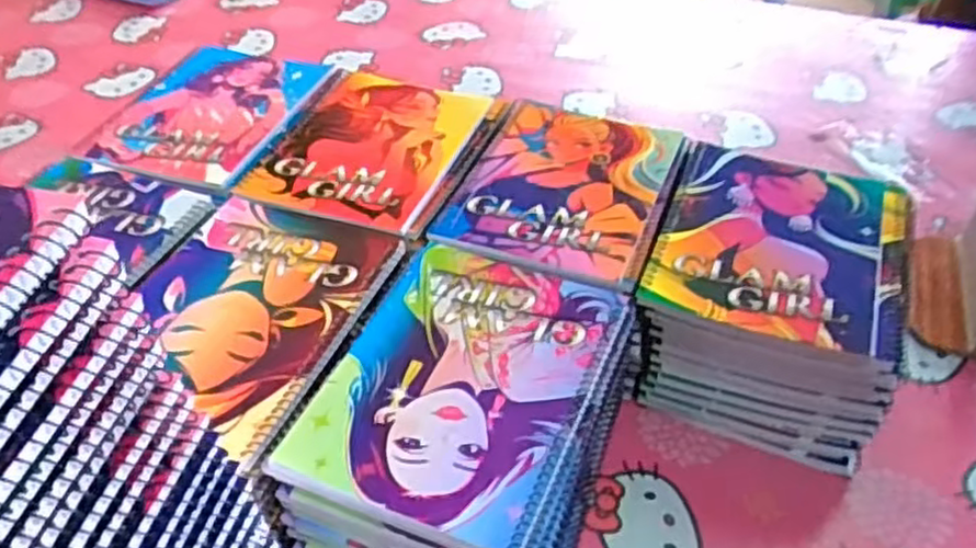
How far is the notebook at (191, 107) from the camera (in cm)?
70.9
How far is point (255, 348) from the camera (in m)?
0.524
